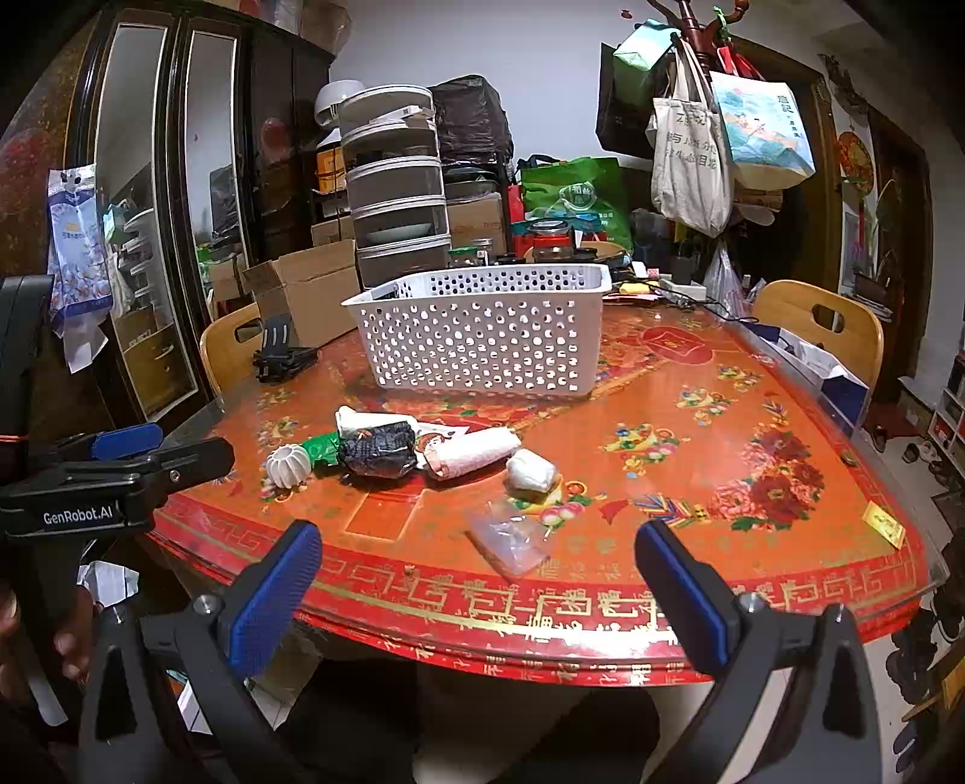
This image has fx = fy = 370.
[request] For a viewer looking at a mirror reflection of this photo, which item sits on the left-hand side, the pinkish roll or the white ribbed ball?
A) the pinkish roll
B) the white ribbed ball
[reply] A
[request] Which has fewer pixel columns between it and the image's right edge: the pinkish roll or the white ribbed ball?
A) the white ribbed ball
B) the pinkish roll
[reply] B
